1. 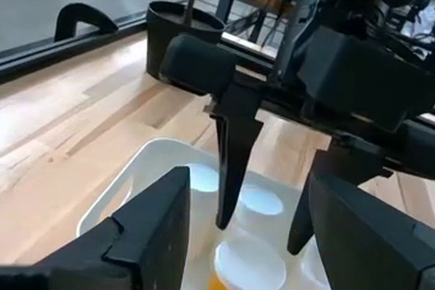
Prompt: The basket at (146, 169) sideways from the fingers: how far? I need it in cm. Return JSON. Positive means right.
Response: {"right_cm": -6.9}

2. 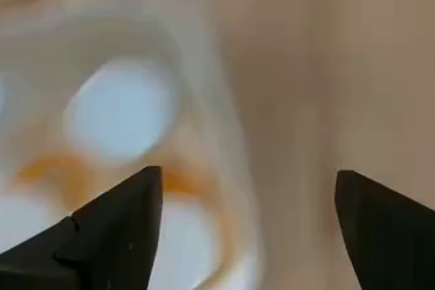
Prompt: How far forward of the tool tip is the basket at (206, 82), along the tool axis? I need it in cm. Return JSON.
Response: {"estimate_cm": 12.5}

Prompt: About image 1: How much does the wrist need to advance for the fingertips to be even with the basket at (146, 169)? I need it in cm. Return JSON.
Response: {"estimate_cm": 18.7}

